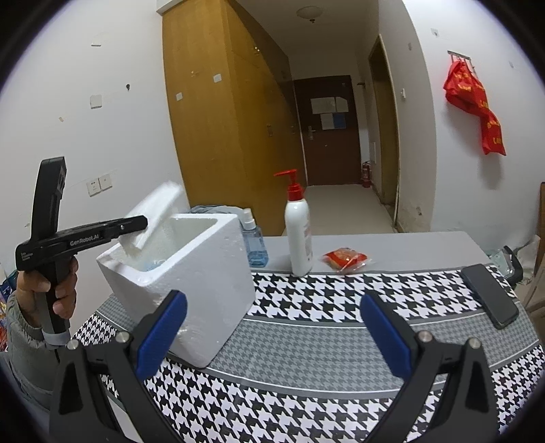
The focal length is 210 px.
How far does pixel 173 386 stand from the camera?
0.677ft

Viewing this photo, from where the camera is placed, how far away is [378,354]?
0.22 meters

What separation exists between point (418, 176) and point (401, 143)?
0.48 meters

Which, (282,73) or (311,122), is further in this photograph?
(311,122)

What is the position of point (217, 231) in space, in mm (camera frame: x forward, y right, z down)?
(260, -70, 0)

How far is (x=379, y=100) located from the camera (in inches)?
77.43

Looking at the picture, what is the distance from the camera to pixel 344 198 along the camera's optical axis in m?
3.03

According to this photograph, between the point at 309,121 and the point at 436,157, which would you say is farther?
the point at 309,121

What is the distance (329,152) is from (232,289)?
3.72m

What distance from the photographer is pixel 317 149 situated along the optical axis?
3544mm

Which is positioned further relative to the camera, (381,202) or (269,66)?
(381,202)

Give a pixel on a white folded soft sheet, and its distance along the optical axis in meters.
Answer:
(157, 211), 0.238 meters

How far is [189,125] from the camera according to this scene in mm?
1362

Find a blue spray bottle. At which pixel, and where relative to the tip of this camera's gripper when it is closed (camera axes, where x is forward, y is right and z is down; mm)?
[253,245], offset (311, -42, -8)

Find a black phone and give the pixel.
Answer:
[491,294]

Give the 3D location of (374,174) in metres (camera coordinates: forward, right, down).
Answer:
(3.006, 1.630, -0.923)

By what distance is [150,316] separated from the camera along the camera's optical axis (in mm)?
78

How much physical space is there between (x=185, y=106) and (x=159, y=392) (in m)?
1.70

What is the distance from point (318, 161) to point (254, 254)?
3.58m

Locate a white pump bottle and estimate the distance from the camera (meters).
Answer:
(298,235), 0.364 meters

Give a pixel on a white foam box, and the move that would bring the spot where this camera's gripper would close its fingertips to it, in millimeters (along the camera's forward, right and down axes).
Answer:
(212, 283), offset (121, -78, 28)

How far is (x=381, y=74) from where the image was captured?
174.6 centimetres

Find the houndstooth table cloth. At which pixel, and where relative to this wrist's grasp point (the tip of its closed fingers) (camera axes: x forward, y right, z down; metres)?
(341, 306), offset (0.183, 0.110, 0.085)
